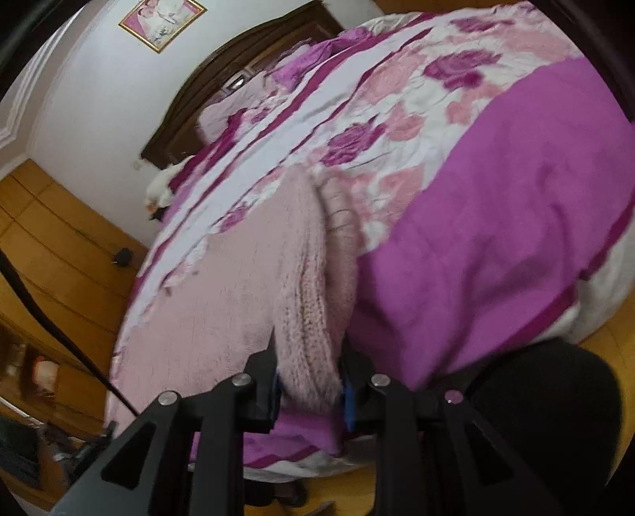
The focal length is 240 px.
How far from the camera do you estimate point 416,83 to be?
18.6 centimetres

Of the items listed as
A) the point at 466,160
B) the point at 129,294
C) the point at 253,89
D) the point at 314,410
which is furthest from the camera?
the point at 129,294

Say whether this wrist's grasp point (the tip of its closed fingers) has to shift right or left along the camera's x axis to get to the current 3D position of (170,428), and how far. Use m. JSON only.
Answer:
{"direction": "left", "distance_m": 0.041}

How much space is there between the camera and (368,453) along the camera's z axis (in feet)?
0.536

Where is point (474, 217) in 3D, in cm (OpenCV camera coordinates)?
(9.5, -3.1, 11.3)

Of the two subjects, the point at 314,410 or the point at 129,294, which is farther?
the point at 129,294

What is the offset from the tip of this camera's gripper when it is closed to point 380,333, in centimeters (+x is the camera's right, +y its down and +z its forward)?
(4.4, 0.2, 1.6)

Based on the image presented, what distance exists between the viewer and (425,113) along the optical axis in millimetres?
170

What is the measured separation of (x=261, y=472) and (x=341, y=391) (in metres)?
0.226

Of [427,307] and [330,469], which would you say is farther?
[330,469]

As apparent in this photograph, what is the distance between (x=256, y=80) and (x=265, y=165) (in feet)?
5.098

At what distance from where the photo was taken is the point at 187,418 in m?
0.062

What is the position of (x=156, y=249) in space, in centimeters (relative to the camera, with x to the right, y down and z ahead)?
(-61.7, -8.7, 84.9)

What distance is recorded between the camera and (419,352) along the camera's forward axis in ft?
0.416

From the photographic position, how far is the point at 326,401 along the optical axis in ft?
0.268

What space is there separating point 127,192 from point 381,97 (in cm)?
264.0

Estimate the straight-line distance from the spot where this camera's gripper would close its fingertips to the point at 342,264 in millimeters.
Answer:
47

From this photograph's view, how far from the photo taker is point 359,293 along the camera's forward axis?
16.0 cm

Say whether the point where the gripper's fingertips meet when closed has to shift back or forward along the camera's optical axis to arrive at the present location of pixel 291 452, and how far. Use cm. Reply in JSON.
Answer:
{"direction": "forward", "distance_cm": 5.4}

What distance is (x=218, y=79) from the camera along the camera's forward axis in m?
1.420

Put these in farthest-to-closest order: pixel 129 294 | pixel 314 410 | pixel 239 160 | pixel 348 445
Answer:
pixel 129 294
pixel 239 160
pixel 348 445
pixel 314 410

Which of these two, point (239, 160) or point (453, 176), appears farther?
point (239, 160)

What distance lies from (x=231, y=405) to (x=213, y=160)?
104.6 centimetres

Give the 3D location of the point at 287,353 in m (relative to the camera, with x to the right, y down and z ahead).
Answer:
(-0.008, 0.032, 0.092)

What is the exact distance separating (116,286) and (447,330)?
2.536m

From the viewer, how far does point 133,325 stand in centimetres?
58.4

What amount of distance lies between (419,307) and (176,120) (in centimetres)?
228.2
